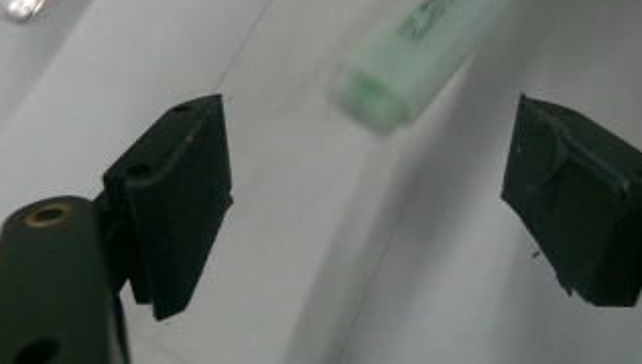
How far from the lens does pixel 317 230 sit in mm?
159

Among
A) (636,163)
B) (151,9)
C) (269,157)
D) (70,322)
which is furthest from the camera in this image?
(151,9)

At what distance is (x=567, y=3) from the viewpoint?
173mm

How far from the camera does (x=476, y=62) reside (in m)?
0.171

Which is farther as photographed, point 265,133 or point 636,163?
point 265,133

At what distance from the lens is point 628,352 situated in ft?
0.423

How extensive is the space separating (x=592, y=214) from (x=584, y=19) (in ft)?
0.430

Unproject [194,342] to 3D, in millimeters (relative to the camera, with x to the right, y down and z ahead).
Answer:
(-43, 55, 153)

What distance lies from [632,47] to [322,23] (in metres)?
0.123

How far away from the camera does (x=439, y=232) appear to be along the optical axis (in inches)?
5.94

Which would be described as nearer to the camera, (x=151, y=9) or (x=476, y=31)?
(x=476, y=31)

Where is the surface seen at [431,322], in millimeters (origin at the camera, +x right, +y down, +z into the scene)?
(36, 45, 142)

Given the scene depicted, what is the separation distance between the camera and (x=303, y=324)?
0.149m

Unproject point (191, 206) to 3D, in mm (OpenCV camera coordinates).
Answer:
(-24, 4, 82)

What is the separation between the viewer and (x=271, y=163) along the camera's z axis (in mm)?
171

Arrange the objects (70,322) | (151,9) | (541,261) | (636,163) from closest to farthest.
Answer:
(70,322) < (636,163) < (541,261) < (151,9)

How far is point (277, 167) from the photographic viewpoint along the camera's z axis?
0.170m

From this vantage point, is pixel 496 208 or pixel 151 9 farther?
pixel 151 9

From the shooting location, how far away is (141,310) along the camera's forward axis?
0.161 metres

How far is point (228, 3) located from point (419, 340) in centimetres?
16.3

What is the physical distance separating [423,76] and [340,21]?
9.5 centimetres

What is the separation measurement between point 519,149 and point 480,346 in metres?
0.071

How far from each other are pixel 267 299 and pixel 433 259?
2.31 inches
